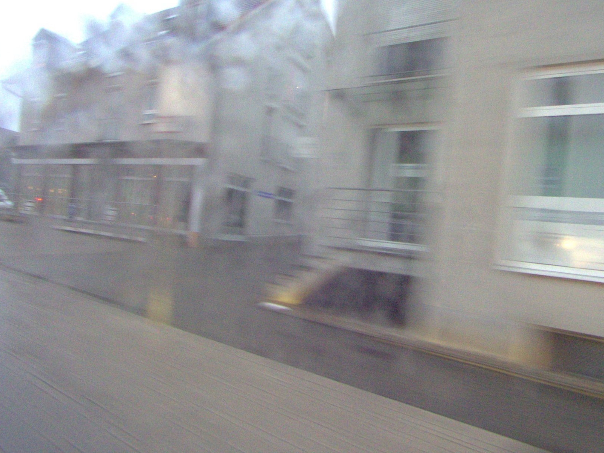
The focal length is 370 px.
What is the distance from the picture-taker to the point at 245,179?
50.4 feet

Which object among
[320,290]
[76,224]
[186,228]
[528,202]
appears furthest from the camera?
[76,224]

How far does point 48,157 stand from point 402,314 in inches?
751

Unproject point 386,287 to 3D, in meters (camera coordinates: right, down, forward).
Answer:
(1.75, 1.20, 7.61)

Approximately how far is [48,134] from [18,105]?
2649 mm

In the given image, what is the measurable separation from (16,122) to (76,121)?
5.27 metres

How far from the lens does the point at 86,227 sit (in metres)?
14.4

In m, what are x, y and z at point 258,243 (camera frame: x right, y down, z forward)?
(-1.86, 0.72, 16.06)

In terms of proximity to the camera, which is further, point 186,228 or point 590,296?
point 186,228

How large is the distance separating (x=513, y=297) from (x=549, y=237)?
84 cm

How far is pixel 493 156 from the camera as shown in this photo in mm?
4796

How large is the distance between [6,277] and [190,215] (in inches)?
287

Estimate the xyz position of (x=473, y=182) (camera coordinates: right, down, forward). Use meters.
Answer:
(2.28, -0.55, 4.90)

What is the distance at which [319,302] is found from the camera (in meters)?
7.76

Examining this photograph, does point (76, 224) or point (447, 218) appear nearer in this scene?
point (447, 218)

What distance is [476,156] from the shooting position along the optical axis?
490 cm

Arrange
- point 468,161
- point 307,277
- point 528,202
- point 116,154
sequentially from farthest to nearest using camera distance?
point 116,154
point 307,277
point 468,161
point 528,202

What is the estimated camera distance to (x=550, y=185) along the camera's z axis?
4720 millimetres

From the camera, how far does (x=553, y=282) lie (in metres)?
4.39

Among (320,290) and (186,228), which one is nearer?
(320,290)

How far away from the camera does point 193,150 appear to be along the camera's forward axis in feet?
44.5

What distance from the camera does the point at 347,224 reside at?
7.92 metres

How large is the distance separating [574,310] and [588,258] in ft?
2.02
